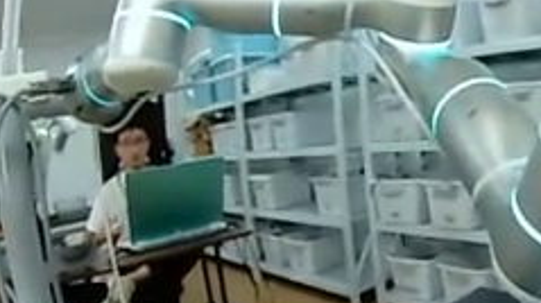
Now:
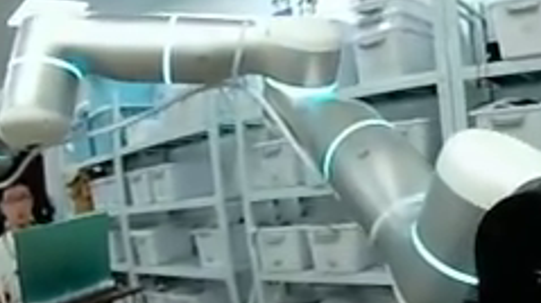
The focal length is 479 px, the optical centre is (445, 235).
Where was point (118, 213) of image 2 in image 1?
[237, 158]
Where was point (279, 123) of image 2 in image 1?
[391, 78]
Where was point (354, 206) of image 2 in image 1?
[458, 166]
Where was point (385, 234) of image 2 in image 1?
[487, 196]
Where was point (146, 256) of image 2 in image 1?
[263, 200]
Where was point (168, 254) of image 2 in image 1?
[286, 199]
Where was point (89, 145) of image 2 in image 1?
[210, 92]
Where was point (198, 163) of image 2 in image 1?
[320, 113]
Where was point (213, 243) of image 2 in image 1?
[332, 191]
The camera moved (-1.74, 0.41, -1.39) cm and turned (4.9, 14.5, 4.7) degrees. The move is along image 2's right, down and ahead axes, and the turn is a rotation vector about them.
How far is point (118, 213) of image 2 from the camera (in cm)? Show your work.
Match in image 1: (237, 158)
Lens distortion: too large to triangulate
Estimated depth ≈ 271.0 cm
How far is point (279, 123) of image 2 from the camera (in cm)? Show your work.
Match in image 1: (391, 78)
Lens distortion: too large to triangulate
Estimated depth ≈ 59.6 cm
